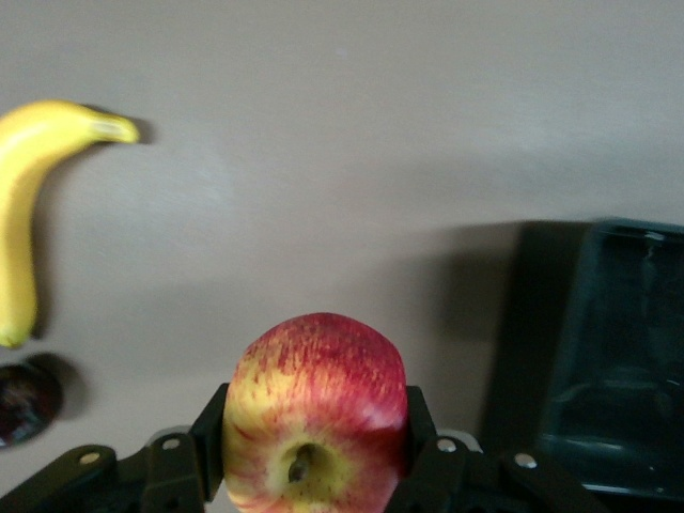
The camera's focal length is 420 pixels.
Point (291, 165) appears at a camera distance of 30.1 centimeters.
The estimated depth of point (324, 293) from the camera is 31.9 centimeters.
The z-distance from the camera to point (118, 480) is 10.5 centimeters.
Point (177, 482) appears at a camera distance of 9.1 centimeters.
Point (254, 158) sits 30.0 centimeters from the camera.
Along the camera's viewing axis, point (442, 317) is 32.4 centimeters out.
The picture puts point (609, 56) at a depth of 28.9 centimeters.
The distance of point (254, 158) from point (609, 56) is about 26.1 centimeters.
